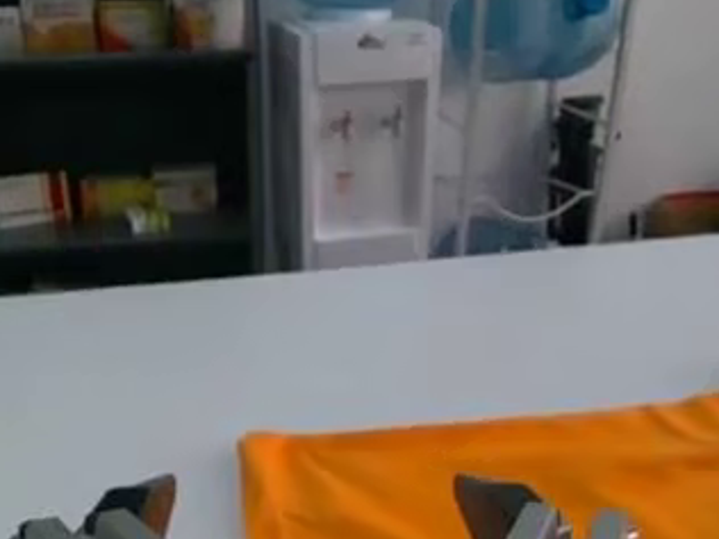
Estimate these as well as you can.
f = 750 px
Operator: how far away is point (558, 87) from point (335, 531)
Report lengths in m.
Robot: roughly 1.89 m
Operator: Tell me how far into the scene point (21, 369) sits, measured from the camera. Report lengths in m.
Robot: Around 0.47 m.
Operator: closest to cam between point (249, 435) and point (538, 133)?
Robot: point (249, 435)
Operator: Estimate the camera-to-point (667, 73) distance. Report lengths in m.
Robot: Estimated at 2.16 m.
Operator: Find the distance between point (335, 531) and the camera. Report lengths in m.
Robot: It's 0.35 m away.
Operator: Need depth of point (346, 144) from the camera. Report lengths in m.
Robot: Estimated at 1.58 m.
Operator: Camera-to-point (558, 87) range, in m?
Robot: Close to 2.06 m.
